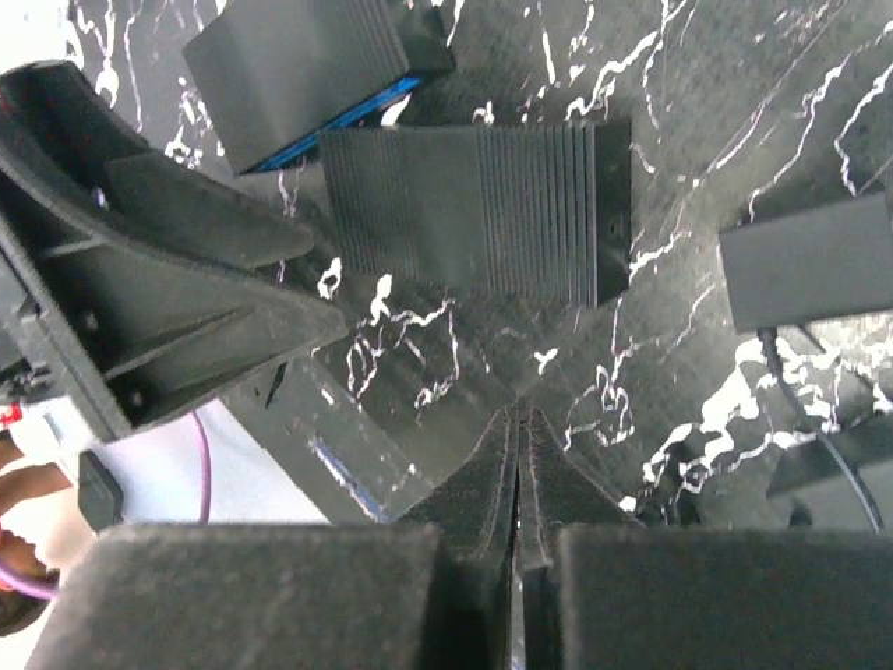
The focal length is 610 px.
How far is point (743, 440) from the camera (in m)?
0.242
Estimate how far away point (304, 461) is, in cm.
43.7
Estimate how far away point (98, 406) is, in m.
0.185
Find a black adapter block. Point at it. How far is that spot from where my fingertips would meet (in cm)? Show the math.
Where the fingertips would meet: pixel (495, 413), depth ≈ 14.9 cm
Black adapter block: pixel (811, 264), depth ≈ 18.0 cm
Forward = object depth − fingertip depth = 18.0 − 14.9 = 3.1 cm
Right of the fingertips ≈ 9.3 cm
Down from the fingertips ≈ -4.0 cm
Total distance = √(forward² + right² + down²) = √(3.1² + 9.3² + (-4.0)²) = 10.6 cm
